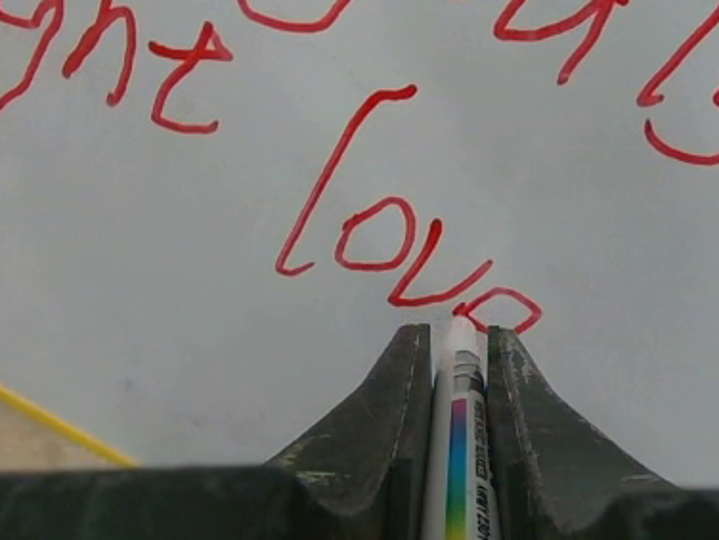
> How far from the camera would you say the spot at column 501, row 142 is? A rough figure will do.
6in, roughly.
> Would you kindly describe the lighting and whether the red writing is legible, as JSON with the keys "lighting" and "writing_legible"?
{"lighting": "fairly even", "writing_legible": true}
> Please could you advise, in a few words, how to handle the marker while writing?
Grip firmly, press lightly
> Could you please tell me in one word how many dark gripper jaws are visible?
Two
> Depth to the whiteboard at column 645, row 242, please. A rough figure will do.
Roughly 6in.
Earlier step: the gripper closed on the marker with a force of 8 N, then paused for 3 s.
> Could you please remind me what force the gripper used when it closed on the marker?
A force of 8 N
> What's the spatial distance between the spot at column 52, row 73 and the whiteboard at column 645, row 242? A rough figure will do.
Just about 6in.
